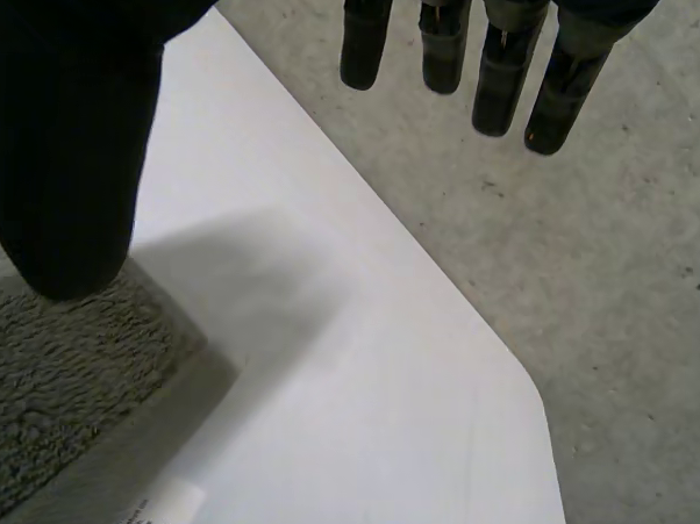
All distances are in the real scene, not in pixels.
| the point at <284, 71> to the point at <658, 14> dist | 0.391 metres |
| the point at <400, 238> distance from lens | 0.526 metres |
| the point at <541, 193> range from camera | 0.507 metres |
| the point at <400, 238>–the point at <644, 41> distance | 0.310 metres |
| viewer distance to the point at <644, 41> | 0.437 metres |
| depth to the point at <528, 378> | 0.558 metres |
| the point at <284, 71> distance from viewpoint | 0.543 metres |
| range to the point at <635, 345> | 0.528 metres |
